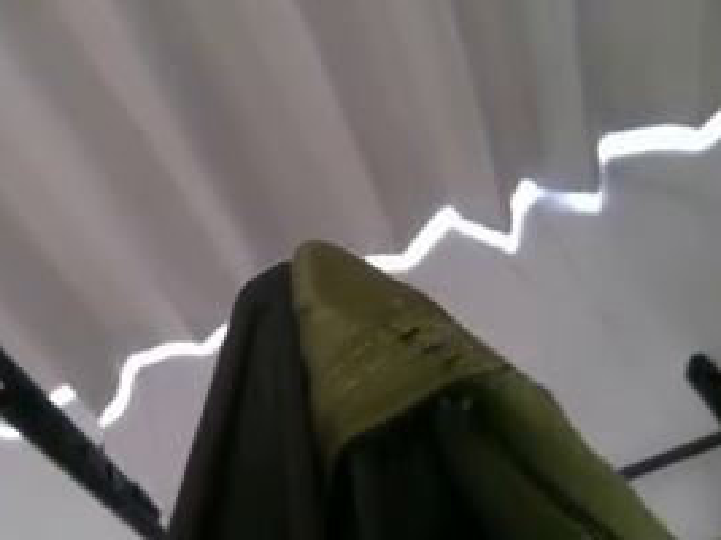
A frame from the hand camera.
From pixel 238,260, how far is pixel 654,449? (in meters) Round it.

Somewhere around 0.74m.

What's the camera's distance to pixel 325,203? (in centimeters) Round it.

Close to 155cm.

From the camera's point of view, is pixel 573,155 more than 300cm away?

No

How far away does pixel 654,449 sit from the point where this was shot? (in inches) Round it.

Its depth is about 53in.

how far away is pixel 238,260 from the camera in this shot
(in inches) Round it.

I'd say 61in.

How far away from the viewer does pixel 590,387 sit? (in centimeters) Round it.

144cm.

